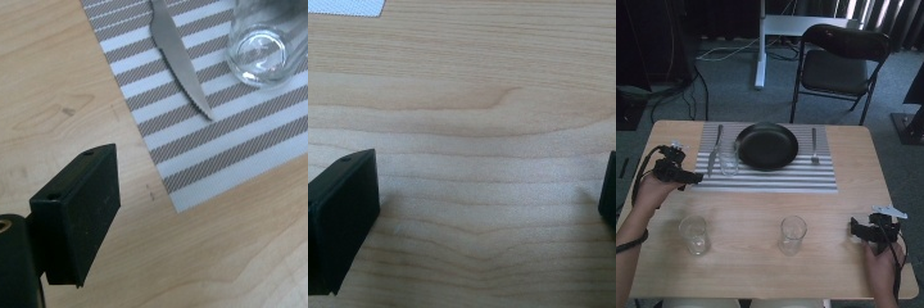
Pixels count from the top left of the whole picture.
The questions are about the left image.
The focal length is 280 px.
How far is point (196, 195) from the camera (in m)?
0.193
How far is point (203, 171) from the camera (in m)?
0.198
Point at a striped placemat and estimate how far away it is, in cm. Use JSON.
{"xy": [307, 109], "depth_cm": 21.5}
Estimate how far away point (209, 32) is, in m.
0.231
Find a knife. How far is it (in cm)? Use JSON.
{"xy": [178, 60], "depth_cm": 21.9}
